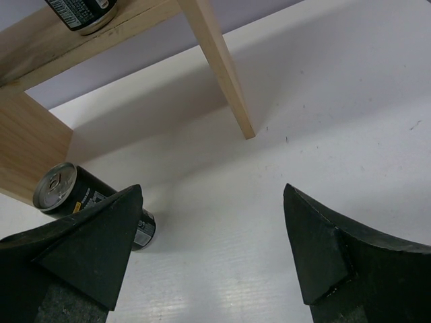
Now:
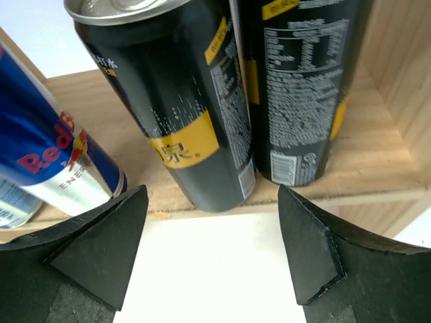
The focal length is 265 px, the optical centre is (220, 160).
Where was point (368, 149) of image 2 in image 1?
out of view
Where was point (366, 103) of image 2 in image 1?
out of view
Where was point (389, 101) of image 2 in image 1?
out of view
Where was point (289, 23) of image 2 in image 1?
out of view
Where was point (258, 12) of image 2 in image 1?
out of view
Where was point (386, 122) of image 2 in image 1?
out of view
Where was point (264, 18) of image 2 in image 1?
out of view
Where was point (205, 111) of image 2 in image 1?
out of view
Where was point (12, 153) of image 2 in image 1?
out of view
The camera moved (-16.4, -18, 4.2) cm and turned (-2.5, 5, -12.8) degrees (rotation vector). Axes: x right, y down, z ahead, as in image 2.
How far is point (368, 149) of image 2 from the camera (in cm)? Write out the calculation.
In image 1: out of view, so can't triangulate
Depth by eye ≈ 19.9 cm
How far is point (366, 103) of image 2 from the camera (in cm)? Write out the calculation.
In image 1: out of view, so can't triangulate
Depth by eye ≈ 22.4 cm
